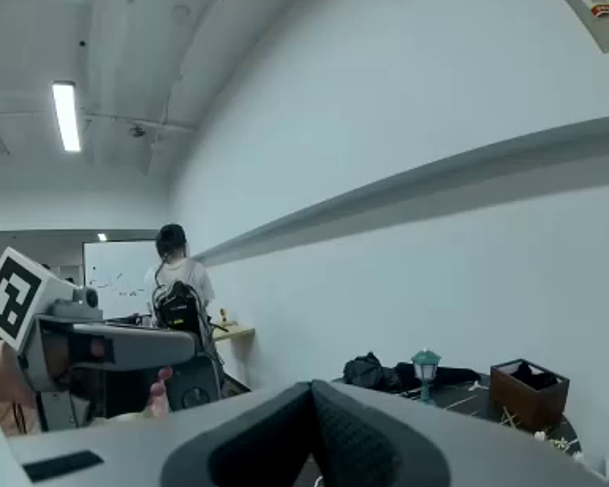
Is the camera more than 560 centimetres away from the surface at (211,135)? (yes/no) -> No
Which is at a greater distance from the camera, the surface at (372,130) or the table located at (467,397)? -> surface at (372,130)
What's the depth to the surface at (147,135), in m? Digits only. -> 2.818
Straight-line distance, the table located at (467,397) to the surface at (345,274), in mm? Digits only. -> 771
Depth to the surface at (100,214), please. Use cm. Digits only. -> 291.1
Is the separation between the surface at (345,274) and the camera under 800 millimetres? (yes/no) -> No
